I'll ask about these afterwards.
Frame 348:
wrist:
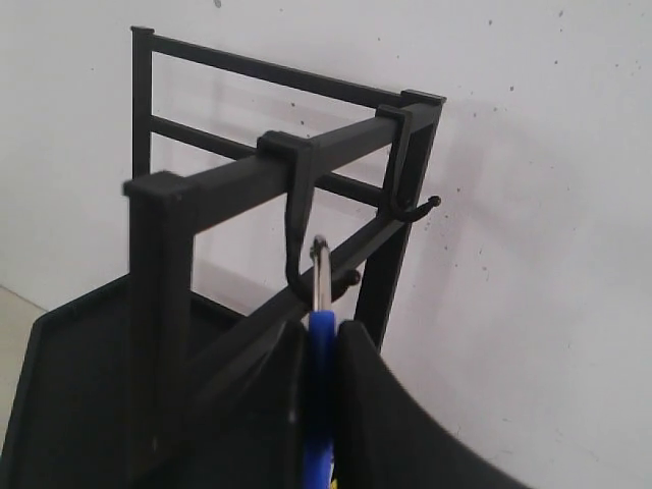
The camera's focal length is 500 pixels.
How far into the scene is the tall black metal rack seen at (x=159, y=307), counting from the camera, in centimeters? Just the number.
10.8
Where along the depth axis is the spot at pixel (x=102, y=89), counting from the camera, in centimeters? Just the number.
49.8
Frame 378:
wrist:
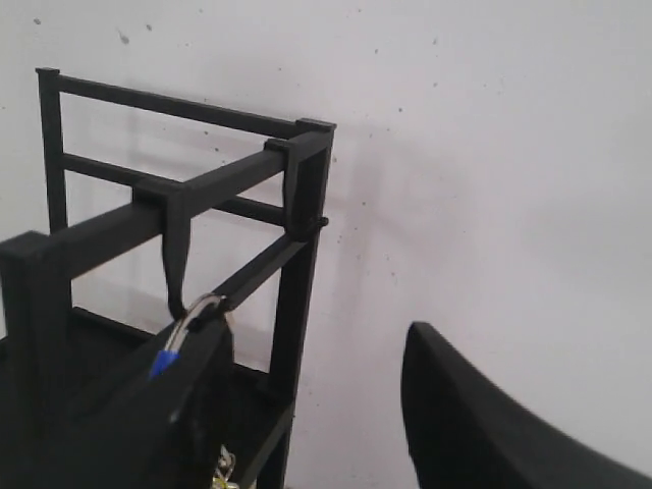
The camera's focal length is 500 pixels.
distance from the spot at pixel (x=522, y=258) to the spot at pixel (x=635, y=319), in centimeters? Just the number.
8.4
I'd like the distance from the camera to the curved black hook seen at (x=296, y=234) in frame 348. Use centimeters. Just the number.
15.1
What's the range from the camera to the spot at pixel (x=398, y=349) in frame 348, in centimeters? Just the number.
42.4
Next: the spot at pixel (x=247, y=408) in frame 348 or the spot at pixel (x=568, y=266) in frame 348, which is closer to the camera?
spot at pixel (x=247, y=408) in frame 348
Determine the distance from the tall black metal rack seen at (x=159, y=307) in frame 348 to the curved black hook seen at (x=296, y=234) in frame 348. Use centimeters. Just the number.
5.3
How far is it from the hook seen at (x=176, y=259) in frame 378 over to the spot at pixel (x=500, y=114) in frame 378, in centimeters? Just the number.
24.7
